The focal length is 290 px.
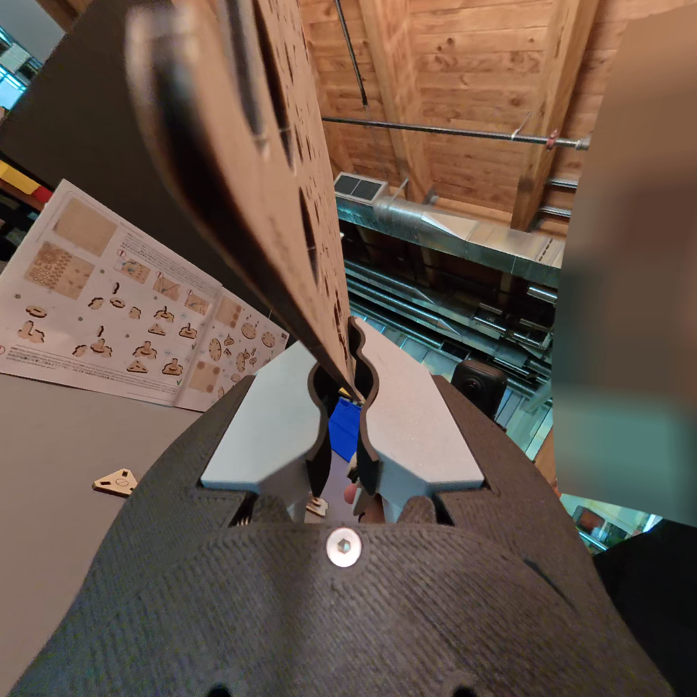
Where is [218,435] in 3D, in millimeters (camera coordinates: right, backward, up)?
(-33, -75, -22)

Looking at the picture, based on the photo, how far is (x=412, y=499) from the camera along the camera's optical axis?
6.1 centimetres

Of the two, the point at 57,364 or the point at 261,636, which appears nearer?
the point at 261,636

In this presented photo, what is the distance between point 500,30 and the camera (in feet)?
6.621

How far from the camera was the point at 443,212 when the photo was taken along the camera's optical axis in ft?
9.802

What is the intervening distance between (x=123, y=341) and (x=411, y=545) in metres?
0.355

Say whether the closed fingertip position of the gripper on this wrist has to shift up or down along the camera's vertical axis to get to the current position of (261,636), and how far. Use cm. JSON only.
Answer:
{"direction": "down", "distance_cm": 5.5}

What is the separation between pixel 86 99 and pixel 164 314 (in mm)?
206

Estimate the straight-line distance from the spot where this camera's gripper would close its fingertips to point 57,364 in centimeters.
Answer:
28.0

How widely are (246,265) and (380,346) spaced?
0.075 metres

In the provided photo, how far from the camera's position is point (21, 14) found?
3.605 meters

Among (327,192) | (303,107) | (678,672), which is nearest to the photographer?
(303,107)

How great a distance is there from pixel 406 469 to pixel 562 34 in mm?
2604

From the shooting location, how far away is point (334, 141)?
12.235 ft

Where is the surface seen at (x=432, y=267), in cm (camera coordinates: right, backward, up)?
(133.0, -462.7, 128.9)

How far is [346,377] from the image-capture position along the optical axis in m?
0.098

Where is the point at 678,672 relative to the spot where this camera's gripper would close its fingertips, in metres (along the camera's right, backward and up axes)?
(0.222, -0.045, -0.233)

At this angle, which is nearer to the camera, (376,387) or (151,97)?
(151,97)

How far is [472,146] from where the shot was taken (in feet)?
9.398

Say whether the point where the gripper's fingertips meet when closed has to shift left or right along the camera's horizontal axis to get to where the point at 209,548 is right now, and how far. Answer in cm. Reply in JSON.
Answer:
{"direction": "left", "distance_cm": 2.4}

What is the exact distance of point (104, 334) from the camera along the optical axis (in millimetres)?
289

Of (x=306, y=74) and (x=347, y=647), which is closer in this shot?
(x=347, y=647)

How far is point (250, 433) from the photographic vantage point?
7.5cm

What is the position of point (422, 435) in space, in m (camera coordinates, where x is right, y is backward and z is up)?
(0.019, -0.075, -0.022)

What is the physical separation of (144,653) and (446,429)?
0.068 meters

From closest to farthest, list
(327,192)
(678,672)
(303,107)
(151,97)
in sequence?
(151,97), (303,107), (327,192), (678,672)

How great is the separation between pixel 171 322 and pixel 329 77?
13.082 feet
